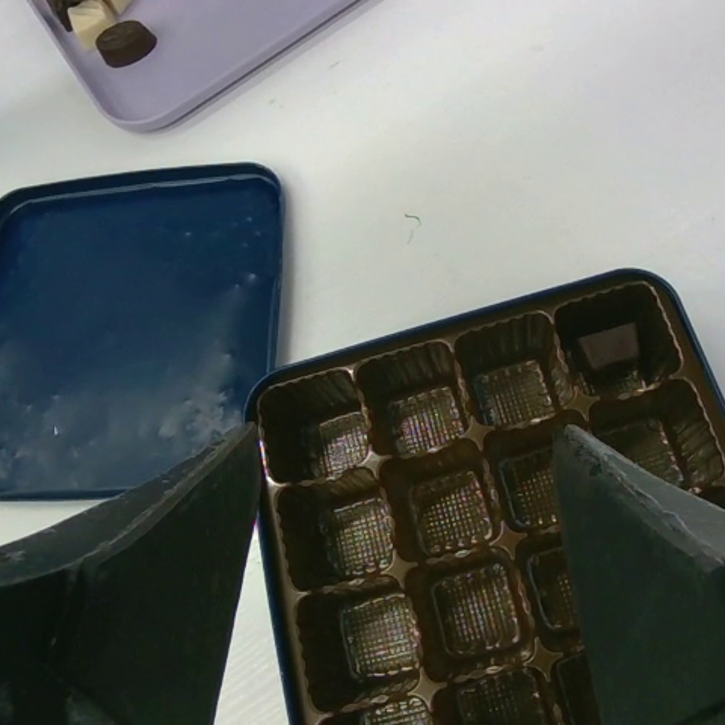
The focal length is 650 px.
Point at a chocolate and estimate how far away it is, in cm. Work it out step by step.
Pixel: (127, 41)
Endpoints: (102, 55), (150, 31)
Size in the image = √((150 − 102)² + (55 − 31)²) = 54 px
Physical size ≈ 3.4 cm
Distance = focal length × physical size / size in the image = 650 × 3.4 / 54 = 40.9 cm
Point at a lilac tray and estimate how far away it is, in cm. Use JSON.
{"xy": [219, 37], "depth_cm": 41.7}
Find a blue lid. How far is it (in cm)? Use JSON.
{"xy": [114, 343], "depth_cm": 35.3}
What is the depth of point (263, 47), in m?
0.401
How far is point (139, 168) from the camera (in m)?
0.394
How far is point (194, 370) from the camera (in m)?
0.340
